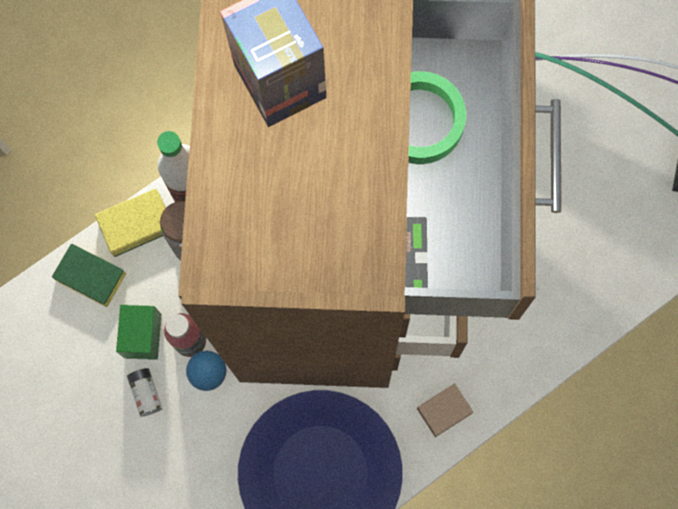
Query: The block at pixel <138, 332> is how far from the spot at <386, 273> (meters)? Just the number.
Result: 0.60
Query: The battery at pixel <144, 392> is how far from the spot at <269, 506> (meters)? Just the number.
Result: 0.24
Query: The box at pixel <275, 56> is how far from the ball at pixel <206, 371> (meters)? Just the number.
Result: 0.66
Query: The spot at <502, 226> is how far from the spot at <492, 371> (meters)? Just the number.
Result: 0.45
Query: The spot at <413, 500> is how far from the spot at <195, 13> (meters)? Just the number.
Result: 1.17
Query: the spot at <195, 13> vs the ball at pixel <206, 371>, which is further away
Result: spot at <195, 13>
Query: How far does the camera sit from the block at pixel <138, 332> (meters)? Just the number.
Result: 1.57
